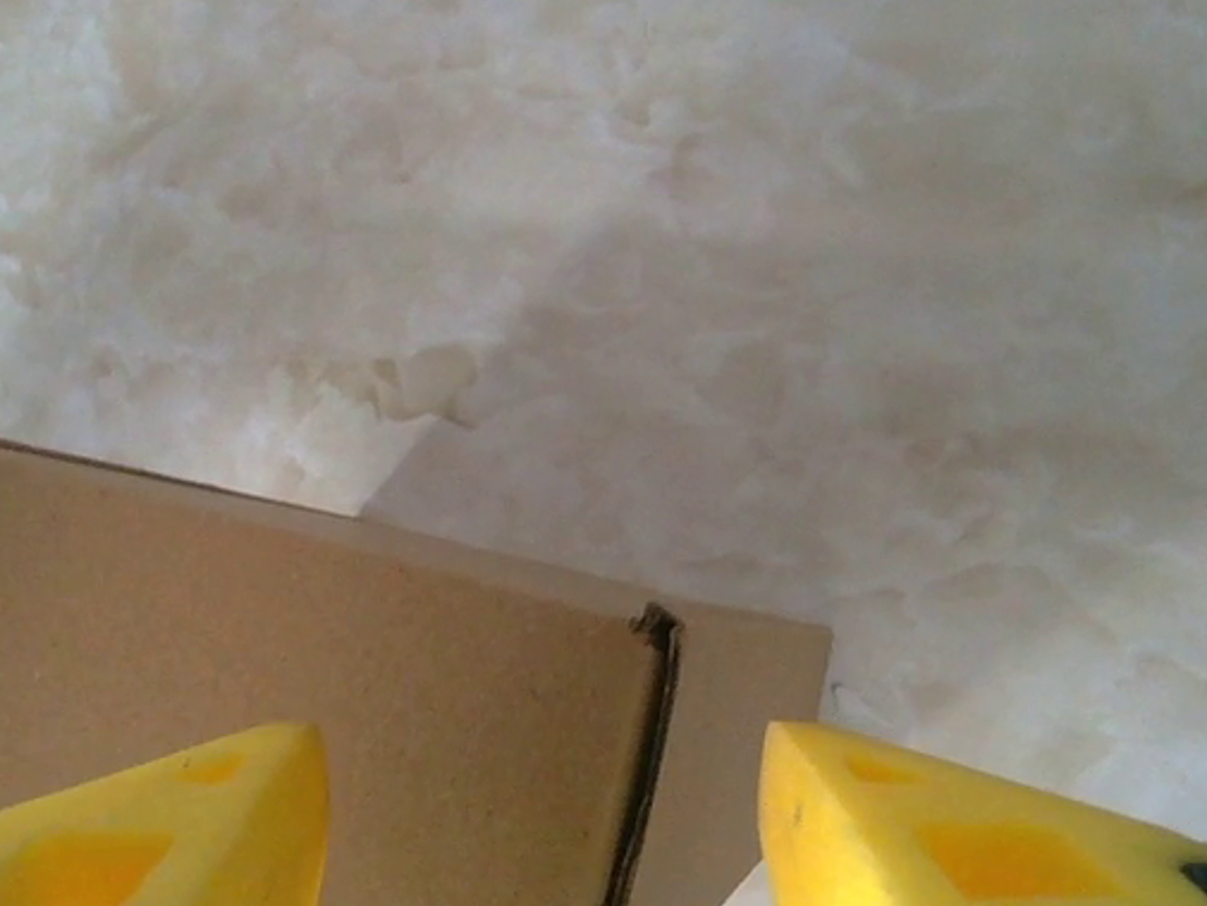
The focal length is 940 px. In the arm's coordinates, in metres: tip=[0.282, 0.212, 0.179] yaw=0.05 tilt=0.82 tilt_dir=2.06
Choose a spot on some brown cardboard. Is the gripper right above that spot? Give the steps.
Brown cardboard: at (486, 833)
Spot straight below the gripper: (595, 758)
Offset right in the image ≈ -0.013 m
Offset up in the image ≈ -0.008 m
Image right, in the arm's axes = (cos(yaw), sin(yaw)) = (cos(0.05), sin(0.05)) = (0.999, 0.050)
Image up, in the arm's axes = (-sin(yaw), cos(yaw)) = (-0.050, 0.999)
Move = offset right × image right + offset up × image up = -0.013 × (0.999, 0.050) + (-0.008) × (-0.050, 0.999) = (-0.013, -0.009) m
Target = tip + move = (0.282, 0.212) + (-0.013, -0.009) = (0.269, 0.203) m
Length of the move = √((-0.013)² + (-0.009)²) = 0.016 m
Lined up (within 0.02 m)? 0.016 < 0.02, so yes
